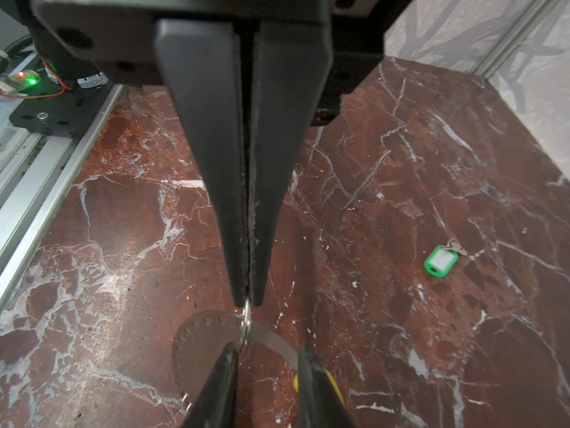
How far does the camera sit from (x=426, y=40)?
584 millimetres

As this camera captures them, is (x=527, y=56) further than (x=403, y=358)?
Yes

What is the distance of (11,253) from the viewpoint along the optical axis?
18.2cm

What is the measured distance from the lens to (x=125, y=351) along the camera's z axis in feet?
0.556

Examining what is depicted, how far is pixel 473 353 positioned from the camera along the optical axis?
24.0 centimetres

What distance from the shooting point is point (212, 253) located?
22.4 centimetres

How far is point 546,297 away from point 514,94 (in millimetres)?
476

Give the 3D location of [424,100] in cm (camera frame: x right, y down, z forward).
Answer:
(25.7, -19.8, 47.6)

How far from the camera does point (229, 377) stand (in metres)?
0.073

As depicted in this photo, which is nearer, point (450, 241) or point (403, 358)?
point (403, 358)

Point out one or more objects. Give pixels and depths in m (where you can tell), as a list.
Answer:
- green tag [440,263]: 0.277 m
- band [272,339]

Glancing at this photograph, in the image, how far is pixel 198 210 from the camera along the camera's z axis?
24.3cm

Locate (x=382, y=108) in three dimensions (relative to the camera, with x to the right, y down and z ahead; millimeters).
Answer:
(163, -167, 427)

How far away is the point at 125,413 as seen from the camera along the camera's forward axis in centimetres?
15.3

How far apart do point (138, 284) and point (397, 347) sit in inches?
9.16

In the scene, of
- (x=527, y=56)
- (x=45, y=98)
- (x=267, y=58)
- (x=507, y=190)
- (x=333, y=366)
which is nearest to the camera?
(x=267, y=58)

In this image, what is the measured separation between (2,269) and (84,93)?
7.95 inches
